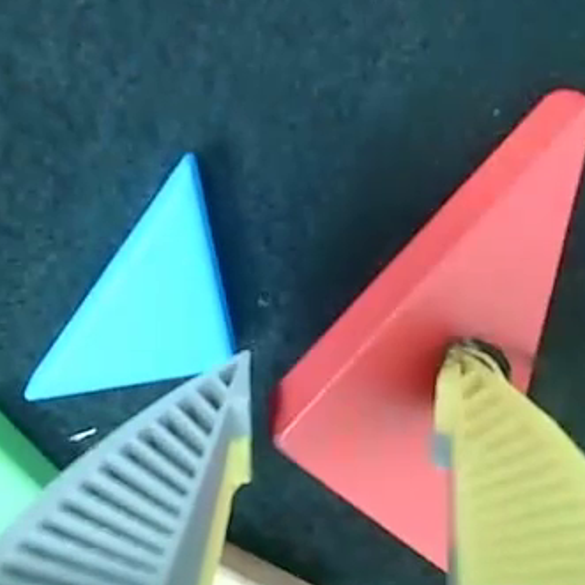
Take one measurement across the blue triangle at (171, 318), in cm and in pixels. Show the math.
True span ≈ 2.3 cm
Edge pixels: (103, 272), (228, 358)
Apparent span = √((228 - 103)² + (358 - 272)²) = 152 px
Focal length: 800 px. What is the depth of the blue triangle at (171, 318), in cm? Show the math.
Distance = focal length × true span / apparent span = 800 × 2.3 / 152 = 12.1 cm
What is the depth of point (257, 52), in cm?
10.3
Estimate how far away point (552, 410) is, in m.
0.129
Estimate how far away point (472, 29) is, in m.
0.102
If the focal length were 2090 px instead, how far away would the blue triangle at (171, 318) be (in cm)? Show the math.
Distance = focal length × true span / apparent span = 2090 × 2.3 / 152 = 31.6 cm
